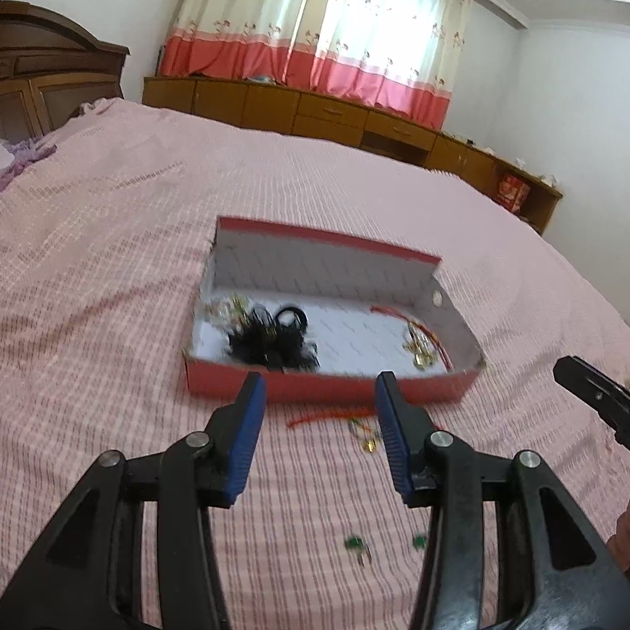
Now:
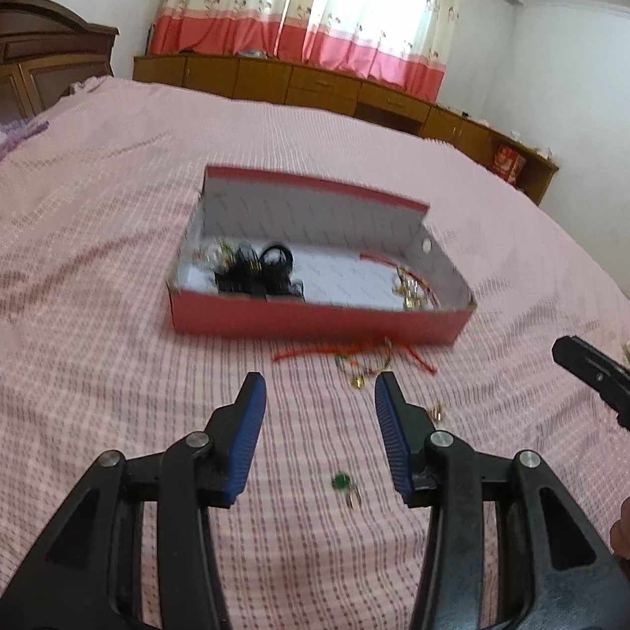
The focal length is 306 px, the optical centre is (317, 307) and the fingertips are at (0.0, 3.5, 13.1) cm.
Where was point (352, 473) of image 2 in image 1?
[363, 535]
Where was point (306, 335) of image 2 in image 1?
[320, 400]
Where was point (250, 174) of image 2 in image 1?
[263, 227]
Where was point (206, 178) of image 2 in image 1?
[218, 229]
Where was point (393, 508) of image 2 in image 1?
[400, 564]
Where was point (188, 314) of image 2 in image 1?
[204, 380]
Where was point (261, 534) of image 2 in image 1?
[280, 591]
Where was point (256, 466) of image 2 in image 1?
[274, 528]
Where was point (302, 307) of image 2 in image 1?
[317, 377]
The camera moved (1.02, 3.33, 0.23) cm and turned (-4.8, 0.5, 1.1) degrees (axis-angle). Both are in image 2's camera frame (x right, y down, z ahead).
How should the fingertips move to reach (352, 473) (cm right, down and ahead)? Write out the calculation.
Match in image 1: (363, 535)
Lens distortion: too large to triangulate
Estimated depth ≈ 17.2 cm
Right of the camera ≈ 2.2 cm
Down from the camera ≈ 10.5 cm
From the fingertips = (right, down, depth) - fingertips = (2.2, 10.5, 17.2) - (0.0, 3.5, 13.1) = (2.2, 7.0, 4.1) cm
Would closing now pinch that exact spot? no
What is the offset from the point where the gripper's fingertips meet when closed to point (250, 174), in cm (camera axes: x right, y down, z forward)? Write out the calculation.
Match in image 1: (263, 227)
Lens distortion: too large to triangulate
Estimated depth ≈ 30.0 cm
Right of the camera ≈ -7.1 cm
Down from the camera ≈ -14.2 cm
From the fingertips = (right, down, depth) - fingertips = (-7.1, -14.2, 30.0) - (0.0, 3.5, 13.1) = (-7.1, -17.7, 16.9) cm
Would closing now pinch that exact spot? no
